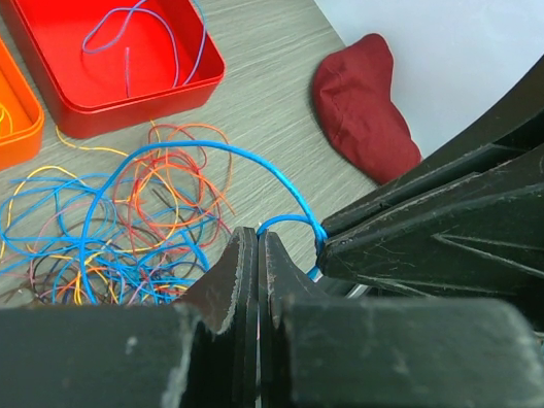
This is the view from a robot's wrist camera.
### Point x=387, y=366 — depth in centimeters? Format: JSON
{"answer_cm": 3.2}

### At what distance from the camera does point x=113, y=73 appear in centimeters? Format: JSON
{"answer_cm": 44.6}

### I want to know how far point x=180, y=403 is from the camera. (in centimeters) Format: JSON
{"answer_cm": 3.2}

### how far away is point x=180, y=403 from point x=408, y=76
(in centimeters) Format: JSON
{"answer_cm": 73.1}

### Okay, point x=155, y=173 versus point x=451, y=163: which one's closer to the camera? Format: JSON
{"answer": "point x=451, y=163"}

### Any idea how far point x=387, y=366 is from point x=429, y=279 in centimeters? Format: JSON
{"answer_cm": 11.5}

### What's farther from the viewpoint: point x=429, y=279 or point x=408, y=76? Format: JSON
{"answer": "point x=408, y=76"}

